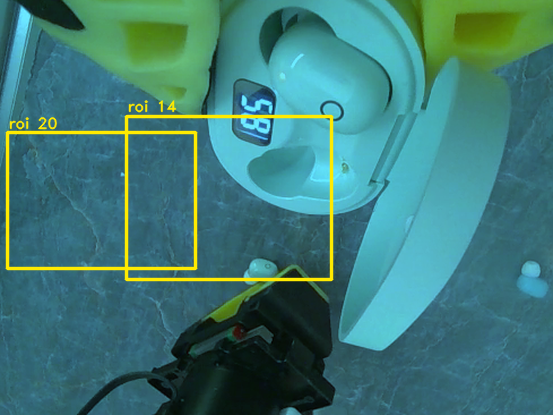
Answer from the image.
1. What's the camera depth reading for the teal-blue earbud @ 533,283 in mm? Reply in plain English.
From the look of it, the teal-blue earbud @ 533,283 is 305 mm from the camera.
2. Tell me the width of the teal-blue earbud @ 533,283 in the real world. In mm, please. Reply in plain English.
The span of the teal-blue earbud @ 533,283 from edge to edge is 21 mm.
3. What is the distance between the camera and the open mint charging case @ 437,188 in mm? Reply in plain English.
The open mint charging case @ 437,188 lies at roughly 60 mm from the camera.
